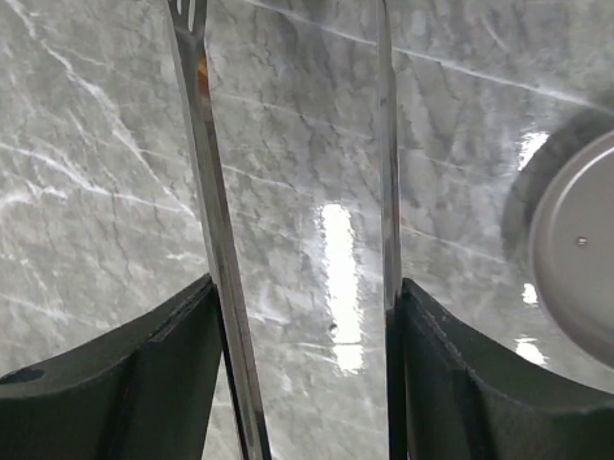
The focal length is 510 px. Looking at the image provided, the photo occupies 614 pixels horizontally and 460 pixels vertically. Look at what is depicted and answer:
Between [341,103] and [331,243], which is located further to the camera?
[331,243]

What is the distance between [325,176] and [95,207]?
0.392ft

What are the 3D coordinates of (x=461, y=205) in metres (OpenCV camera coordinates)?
(0.072, -0.011, 0.235)

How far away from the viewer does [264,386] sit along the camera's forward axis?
28.1 cm

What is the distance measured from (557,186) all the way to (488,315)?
0.239ft

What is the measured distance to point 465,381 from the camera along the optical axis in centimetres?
7.6

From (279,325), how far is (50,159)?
14.3 cm

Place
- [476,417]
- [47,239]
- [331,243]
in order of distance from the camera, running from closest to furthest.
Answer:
[476,417]
[331,243]
[47,239]

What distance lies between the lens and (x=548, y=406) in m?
0.061

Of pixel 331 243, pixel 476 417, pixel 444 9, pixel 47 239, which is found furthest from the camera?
pixel 47 239

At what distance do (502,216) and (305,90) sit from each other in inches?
4.26

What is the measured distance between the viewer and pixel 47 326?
0.290 m

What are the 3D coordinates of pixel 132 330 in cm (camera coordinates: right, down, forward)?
(-3.4, 2.0, 10.1)

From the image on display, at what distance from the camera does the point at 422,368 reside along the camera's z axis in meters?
0.103

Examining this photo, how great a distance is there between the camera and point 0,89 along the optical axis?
0.251 m

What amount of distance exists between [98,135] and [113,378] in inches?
7.90

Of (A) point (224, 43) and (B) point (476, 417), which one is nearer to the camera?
(B) point (476, 417)

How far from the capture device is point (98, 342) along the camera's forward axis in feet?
0.313

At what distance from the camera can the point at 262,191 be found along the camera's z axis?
0.247 meters

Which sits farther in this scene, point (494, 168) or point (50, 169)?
point (50, 169)

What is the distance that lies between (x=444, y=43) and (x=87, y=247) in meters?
0.203

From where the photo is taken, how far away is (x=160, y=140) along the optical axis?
247mm

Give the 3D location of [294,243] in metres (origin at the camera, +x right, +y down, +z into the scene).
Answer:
(-0.006, 0.007, 0.253)
